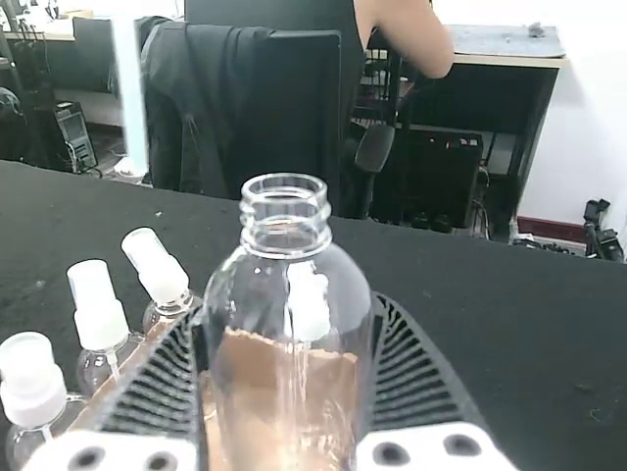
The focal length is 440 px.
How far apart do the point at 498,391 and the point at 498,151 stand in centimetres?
151.2

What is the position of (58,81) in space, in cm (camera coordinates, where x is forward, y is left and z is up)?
(187.8, 105.3, 63.0)

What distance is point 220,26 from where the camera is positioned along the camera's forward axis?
0.642m

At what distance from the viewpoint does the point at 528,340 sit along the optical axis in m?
0.339

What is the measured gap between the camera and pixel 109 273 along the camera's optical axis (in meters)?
0.406

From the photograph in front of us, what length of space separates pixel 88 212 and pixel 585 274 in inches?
19.83

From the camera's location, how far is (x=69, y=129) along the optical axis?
6.024 ft

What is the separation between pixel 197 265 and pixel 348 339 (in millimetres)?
324

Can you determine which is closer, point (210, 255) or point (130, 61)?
point (210, 255)

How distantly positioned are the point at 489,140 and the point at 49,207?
1.505 meters

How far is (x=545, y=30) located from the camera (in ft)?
5.015

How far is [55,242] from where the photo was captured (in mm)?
453

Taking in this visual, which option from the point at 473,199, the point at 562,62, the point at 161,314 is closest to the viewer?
the point at 161,314

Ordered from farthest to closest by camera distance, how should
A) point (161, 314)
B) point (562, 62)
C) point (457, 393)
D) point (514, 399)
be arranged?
point (562, 62) > point (514, 399) > point (161, 314) > point (457, 393)

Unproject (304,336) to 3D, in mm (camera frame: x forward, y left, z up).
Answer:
(105, 1, -25)

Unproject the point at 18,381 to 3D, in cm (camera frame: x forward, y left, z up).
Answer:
(16.6, 10.9, -5.6)

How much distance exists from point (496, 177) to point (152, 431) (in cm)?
180.7

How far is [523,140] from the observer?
63.73 inches

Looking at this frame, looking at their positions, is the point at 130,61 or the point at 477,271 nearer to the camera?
the point at 477,271

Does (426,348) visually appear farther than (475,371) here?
No

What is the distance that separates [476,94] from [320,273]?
162.8cm

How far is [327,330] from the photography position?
10.6 centimetres

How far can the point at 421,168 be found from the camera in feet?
5.231
